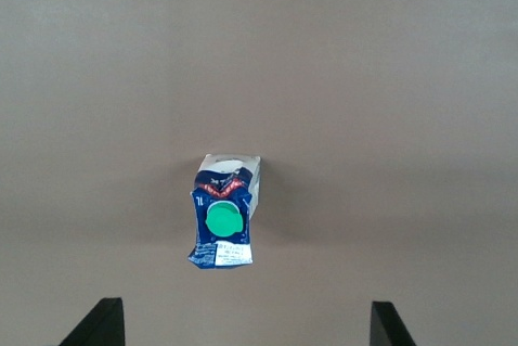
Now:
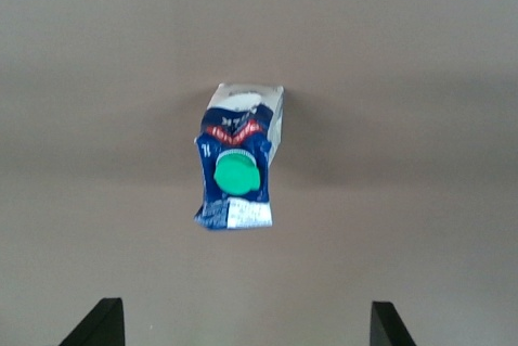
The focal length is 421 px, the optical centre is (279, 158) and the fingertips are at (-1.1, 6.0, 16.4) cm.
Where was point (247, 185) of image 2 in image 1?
[232, 228]
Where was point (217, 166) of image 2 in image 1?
[208, 213]
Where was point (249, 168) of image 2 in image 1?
[234, 214]
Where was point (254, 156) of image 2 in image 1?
[237, 206]
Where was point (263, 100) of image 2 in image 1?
[244, 165]
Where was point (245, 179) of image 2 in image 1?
[231, 223]
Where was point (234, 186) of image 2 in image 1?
[222, 229]
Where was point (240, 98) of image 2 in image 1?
[225, 163]
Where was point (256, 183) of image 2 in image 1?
[239, 227]
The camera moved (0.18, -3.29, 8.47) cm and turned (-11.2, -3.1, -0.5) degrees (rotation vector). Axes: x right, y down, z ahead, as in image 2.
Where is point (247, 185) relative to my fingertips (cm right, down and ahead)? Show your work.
Same point in image 1: (232, 228)
Lens distortion: small
With the camera's turn undone = (232, 228) rotated by (11.2, 3.1, 0.5) degrees = (255, 145)
Disparity in y = 145 − 185 = -40 px
Pixels from centre = 145 − 158 = -13 px
Depth = (focal length × move down − pixels from centre × move ahead) ÷ disparity = (421 × (-3.29) − (-13) × 8.47) ÷ (-40) = (-1385.09 − (-110.11)) ÷ (-40) = -1274.98 ÷ (-40) = 31.9 cm
Right of the camera = (x − centre x) × depth ÷ focal length = (247 − 279) × 31.9 ÷ 421 = -2.4 cm
Down from the camera = (y − centre y) × depth ÷ focal length = (185 − 158) × 31.9 ÷ 421 = 2.0 cm
Offset = (right, down, depth) − fingertips = (-2.4, 2.0, 31.9) − (-1.1, 6.0, 16.4) = (-1.3, -4.0, 15.5) cm
Would closing now pinch that exact spot? no
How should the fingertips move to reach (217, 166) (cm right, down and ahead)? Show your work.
Same point in image 1: (208, 213)
Lens distortion: small
With the camera's turn undone = (208, 213) rotated by (11.2, 3.1, 0.5) degrees = (232, 130)
Disparity in y = 130 − 166 = -36 px
Pixels from centre = 130 − 158 = -28 px
Depth = (focal length × move down − pixels from centre × move ahead) ÷ disparity = (421 × (-3.29) − (-28) × 8.47) ÷ (-36) = (-1385.09 − (-237.16)) ÷ (-36) = -1147.93 ÷ (-36) = 31.9 cm
Right of the camera = (x − centre x) × depth ÷ focal length = (217 − 279) × 31.9 ÷ 421 = -4.7 cm
Down from the camera = (y − centre y) × depth ÷ focal length = (166 − 158) × 31.9 ÷ 421 = 0.6 cm
Offset = (right, down, depth) − fingertips = (-4.7, 0.6, 31.9) − (-1.1, 6.0, 16.4) = (-3.6, -5.4, 15.5) cm
Would closing now pinch that exact spot? no
